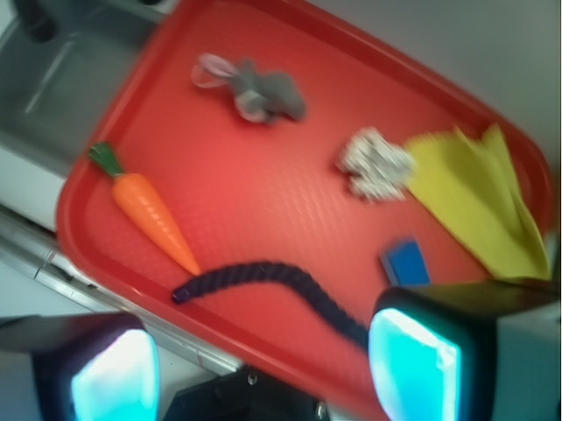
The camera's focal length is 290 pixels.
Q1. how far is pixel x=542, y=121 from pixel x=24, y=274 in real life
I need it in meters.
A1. 0.498 meters

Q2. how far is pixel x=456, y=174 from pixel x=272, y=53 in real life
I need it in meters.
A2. 0.195 meters

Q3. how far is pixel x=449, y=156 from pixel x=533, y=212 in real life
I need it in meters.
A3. 0.114 meters

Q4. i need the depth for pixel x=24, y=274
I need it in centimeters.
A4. 21.8 centimeters

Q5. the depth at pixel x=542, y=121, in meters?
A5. 0.262 meters

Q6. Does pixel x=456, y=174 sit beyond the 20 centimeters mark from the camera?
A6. yes

